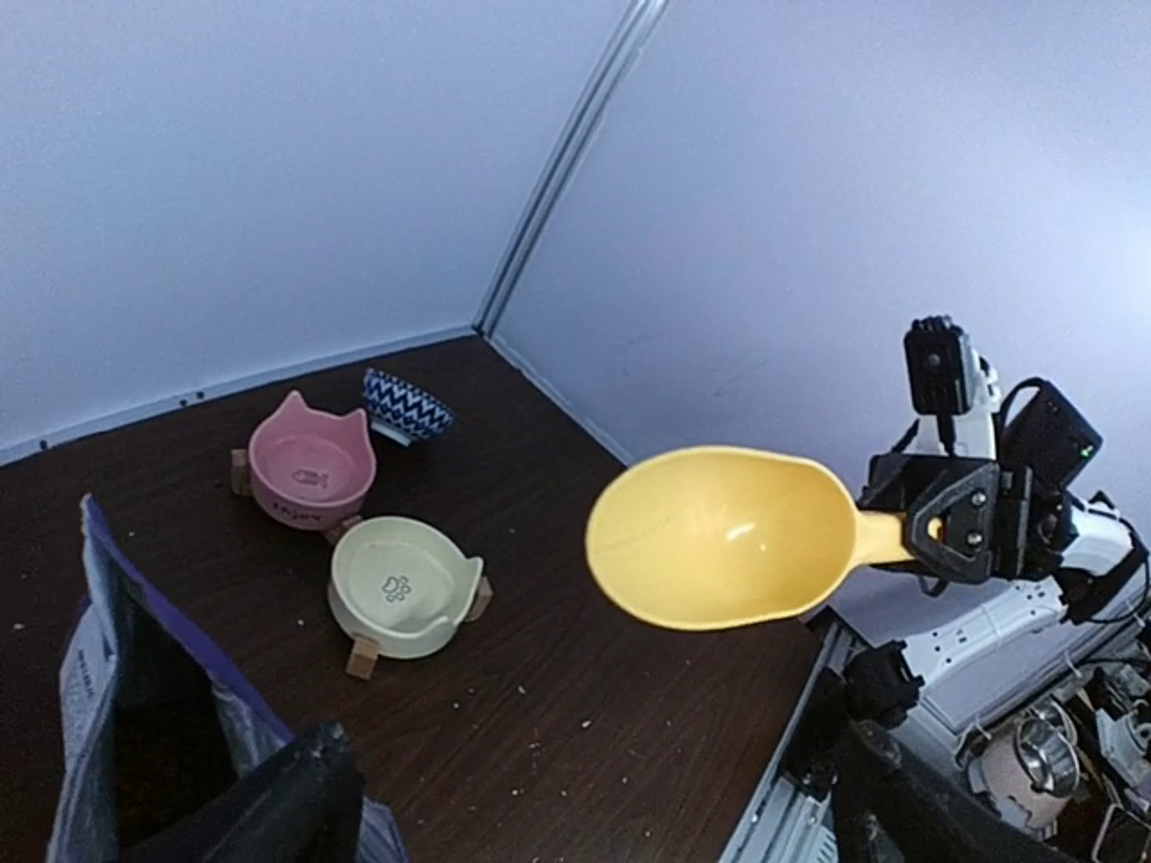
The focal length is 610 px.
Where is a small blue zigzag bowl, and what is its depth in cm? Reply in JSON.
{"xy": [405, 414], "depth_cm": 61.6}
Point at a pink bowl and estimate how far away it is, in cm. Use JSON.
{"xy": [310, 457], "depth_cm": 56.6}
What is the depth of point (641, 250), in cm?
82.1
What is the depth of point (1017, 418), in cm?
32.1
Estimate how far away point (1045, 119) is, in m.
0.494
